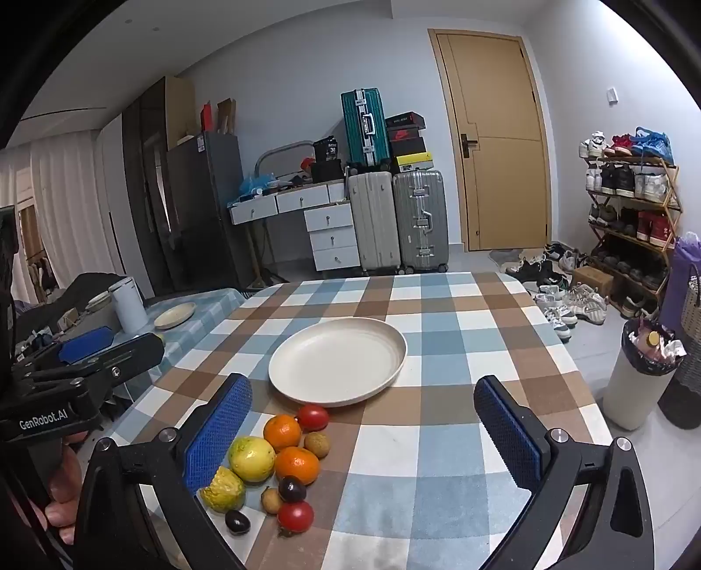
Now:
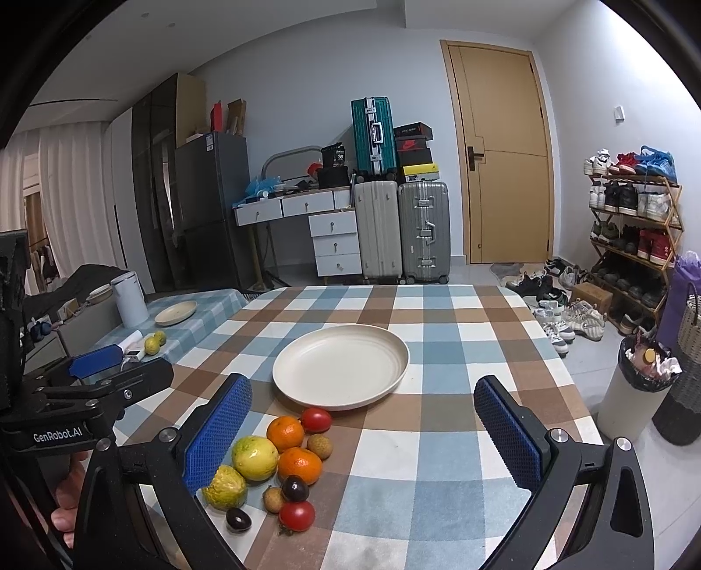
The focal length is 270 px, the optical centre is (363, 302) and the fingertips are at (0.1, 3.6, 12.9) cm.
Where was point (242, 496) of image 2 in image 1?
[241, 498]
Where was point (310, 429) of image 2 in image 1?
[307, 427]
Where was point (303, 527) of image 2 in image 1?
[302, 528]
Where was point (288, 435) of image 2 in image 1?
[285, 434]
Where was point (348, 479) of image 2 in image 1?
[347, 477]
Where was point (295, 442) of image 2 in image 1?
[292, 441]
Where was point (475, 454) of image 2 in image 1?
[477, 447]
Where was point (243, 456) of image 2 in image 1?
[239, 457]
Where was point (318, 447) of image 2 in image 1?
[315, 445]
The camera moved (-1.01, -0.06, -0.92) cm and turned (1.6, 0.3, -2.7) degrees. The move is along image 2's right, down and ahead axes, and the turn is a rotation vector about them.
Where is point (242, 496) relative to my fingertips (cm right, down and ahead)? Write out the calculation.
In image 1: (241, 498)
Lens distortion: too large to triangulate
Depth by eye ~ 19.0 cm
Right of the camera ~ -11.6 cm
Down from the camera ~ 18.7 cm
Offset = (right, down, depth) - fingertips = (-11.6, 18.7, 19.0) - (0.1, 3.6, 12.9) = (-11.7, 15.1, 6.1) cm
Would closing now pinch that exact spot? no
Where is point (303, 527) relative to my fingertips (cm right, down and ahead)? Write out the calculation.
In image 1: (302, 528)
Lens distortion: too large to triangulate
Depth by eye ~ 17.0 cm
Right of the camera ~ -5.2 cm
Down from the camera ~ 19.7 cm
Offset = (right, down, depth) - fingertips = (-5.2, 19.7, 17.0) - (0.1, 3.6, 12.9) = (-5.3, 16.1, 4.1) cm
Would closing now pinch that exact spot? no
